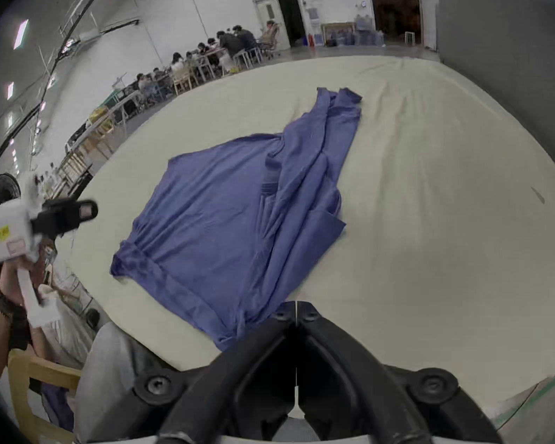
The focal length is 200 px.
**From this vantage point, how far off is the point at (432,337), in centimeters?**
13.8 cm

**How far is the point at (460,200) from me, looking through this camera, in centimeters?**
20.6 cm

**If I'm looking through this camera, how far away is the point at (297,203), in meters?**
0.269 m

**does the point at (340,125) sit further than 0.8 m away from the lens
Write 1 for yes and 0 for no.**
0

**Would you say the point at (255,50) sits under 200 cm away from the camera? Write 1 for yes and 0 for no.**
0

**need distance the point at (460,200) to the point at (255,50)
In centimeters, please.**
564.2 cm

